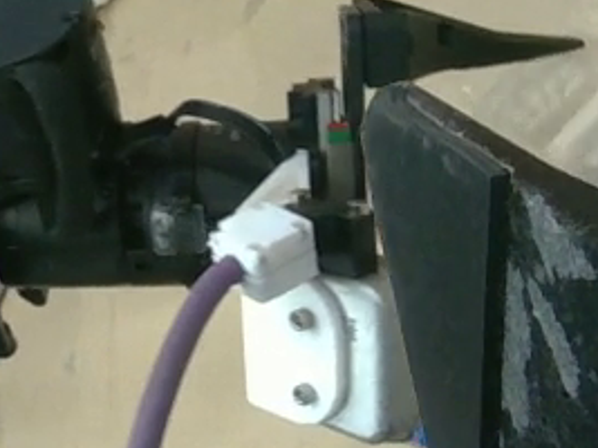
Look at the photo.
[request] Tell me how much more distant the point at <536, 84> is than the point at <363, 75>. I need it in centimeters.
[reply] 16.6cm.
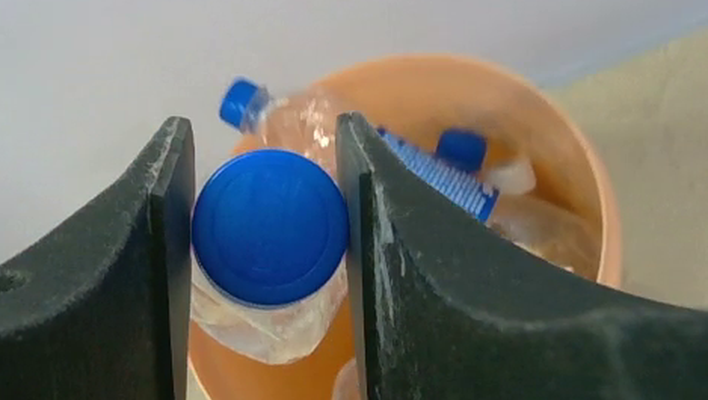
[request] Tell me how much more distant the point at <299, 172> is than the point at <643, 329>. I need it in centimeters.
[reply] 8.6cm.
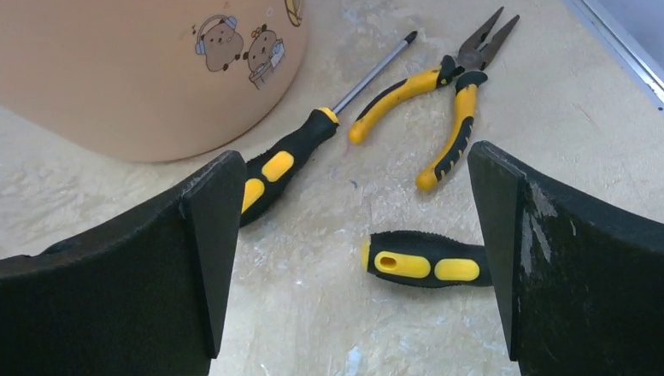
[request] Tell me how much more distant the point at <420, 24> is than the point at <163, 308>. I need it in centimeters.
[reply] 25.8cm.
